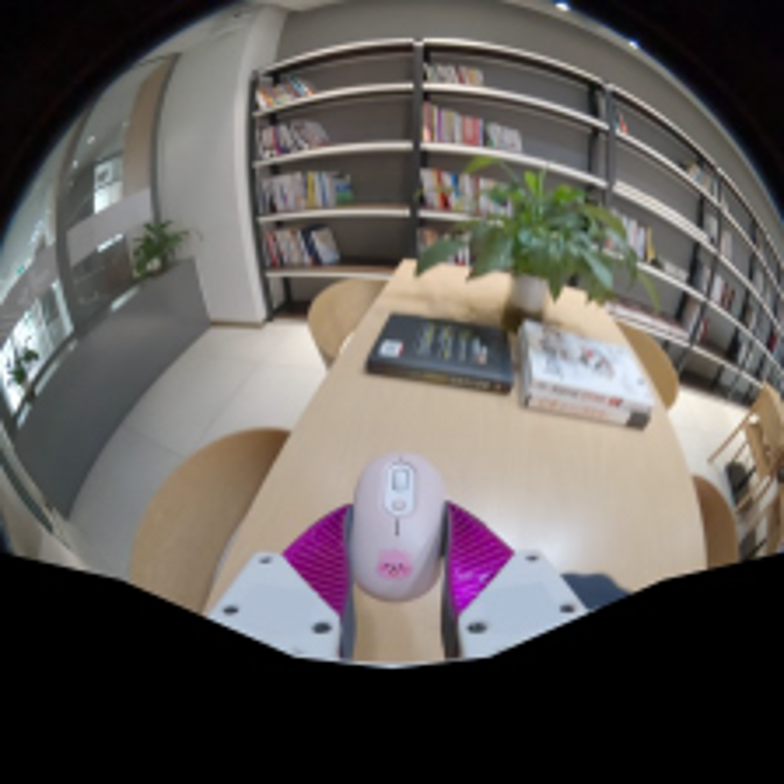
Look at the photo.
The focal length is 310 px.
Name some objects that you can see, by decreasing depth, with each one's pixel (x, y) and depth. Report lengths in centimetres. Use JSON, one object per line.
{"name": "white book", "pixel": [323, 243], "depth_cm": 190.9}
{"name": "wooden chair", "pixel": [341, 306], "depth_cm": 88.6}
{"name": "black book", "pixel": [418, 348], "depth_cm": 53.9}
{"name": "white book", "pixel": [558, 358], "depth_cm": 48.8}
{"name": "white book", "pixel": [551, 404], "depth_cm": 45.5}
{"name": "green potted plant", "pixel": [544, 239], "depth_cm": 44.4}
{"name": "wooden chair", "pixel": [183, 533], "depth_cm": 35.9}

